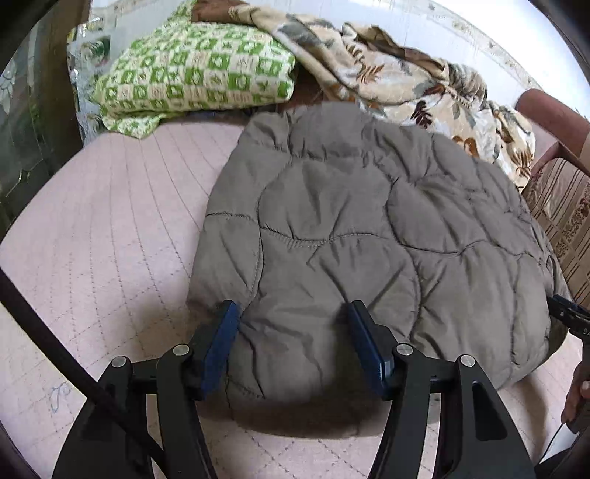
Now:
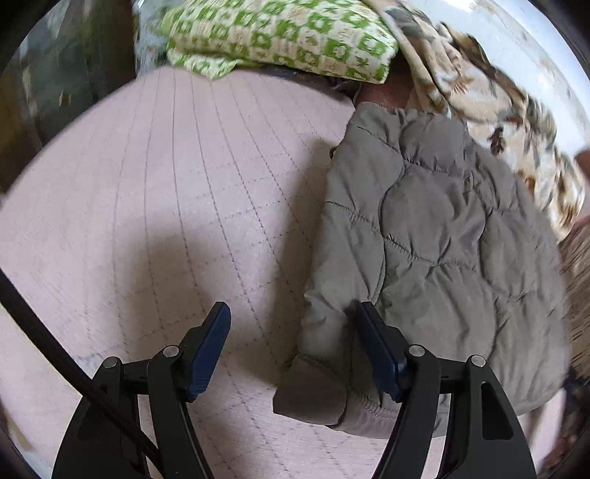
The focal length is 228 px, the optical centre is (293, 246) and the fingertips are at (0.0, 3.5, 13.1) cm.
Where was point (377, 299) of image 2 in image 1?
[256, 292]
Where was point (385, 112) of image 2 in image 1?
[273, 118]
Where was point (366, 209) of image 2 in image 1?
[243, 209]
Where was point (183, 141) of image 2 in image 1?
[118, 199]
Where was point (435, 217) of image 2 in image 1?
[323, 199]
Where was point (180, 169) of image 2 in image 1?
[115, 224]
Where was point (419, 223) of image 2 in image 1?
[300, 208]
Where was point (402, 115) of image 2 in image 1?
[290, 116]
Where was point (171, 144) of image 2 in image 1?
[108, 204]
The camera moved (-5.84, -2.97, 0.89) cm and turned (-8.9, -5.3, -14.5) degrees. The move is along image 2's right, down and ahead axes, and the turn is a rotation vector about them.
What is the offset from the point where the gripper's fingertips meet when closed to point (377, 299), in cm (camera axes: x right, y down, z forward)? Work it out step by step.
Same point in image 1: (256, 292)
Lens distortion: small
Without the rotation = (256, 292) rotated by (8.9, 5.3, 14.5) degrees = (272, 248)
Parallax in x = 272 − 377 = -105 px
Pixels from centre = 272 − 293 = -21 px
Depth = (focal length × move right − pixels from centre × move ahead) ÷ parallax = (228 × (-5.84) − (-21) × 0.89) ÷ (-105) = (-1331.52 − (-18.69)) ÷ (-105) = -1312.83 ÷ (-105) = 12.5 cm
Right of the camera ≈ 4.9 cm
Down from the camera ≈ 3.2 cm
Offset = (right, down, depth) − fingertips = (4.9, 3.2, 12.5) − (0.0, 3.5, 13.1) = (4.9, -0.3, -0.6) cm
Between the fingers? maybe
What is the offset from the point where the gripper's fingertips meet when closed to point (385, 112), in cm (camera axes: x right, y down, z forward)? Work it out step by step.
Same point in image 1: (273, 118)
Lens distortion: too large to triangulate
Estimated depth ≈ 19.5 cm
Right of the camera ≈ 9.6 cm
Down from the camera ≈ -14.0 cm
Offset = (right, down, depth) − fingertips = (9.6, -14.0, 19.5) − (0.0, 3.5, 13.1) = (9.6, -17.5, 6.4) cm
Between the fingers? no
